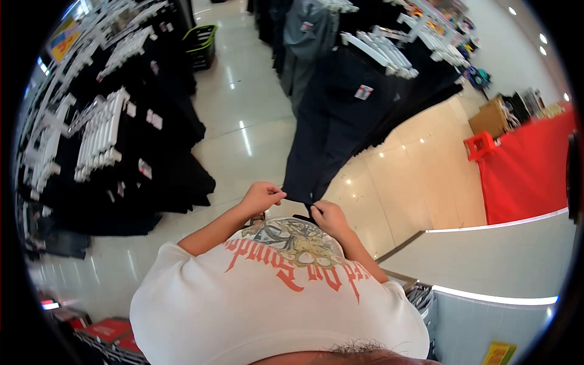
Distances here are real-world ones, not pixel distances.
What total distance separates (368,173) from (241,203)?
58.73 inches

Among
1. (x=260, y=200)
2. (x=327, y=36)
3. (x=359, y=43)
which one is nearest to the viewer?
(x=260, y=200)

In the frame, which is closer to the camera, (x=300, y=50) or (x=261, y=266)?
(x=261, y=266)

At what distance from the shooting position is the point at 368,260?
44.4cm

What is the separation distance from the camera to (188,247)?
35.8cm

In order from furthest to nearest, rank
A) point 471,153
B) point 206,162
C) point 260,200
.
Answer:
point 471,153 > point 206,162 > point 260,200

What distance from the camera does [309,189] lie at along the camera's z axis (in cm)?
62.8

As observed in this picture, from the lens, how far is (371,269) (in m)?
0.426

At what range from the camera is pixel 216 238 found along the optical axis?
404 millimetres

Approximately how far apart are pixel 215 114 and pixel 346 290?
1841mm

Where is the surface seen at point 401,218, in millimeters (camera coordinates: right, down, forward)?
(1053, 410, 1647)

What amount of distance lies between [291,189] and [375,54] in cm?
60.5

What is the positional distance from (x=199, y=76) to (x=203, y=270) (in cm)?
233.0

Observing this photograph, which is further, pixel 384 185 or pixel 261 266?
pixel 384 185

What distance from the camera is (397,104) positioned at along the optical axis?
28.71 inches

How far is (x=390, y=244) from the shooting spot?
1.566 m

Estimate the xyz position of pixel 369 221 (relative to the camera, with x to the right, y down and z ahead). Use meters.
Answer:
(0.648, 0.387, 1.559)

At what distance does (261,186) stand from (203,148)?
1327 mm

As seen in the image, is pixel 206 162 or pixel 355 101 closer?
pixel 355 101

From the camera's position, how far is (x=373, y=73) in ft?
2.065

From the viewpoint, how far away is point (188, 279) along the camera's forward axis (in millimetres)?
172

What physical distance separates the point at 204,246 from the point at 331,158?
61.4cm

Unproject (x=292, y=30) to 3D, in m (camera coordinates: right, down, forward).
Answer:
(-0.030, -0.990, 0.956)
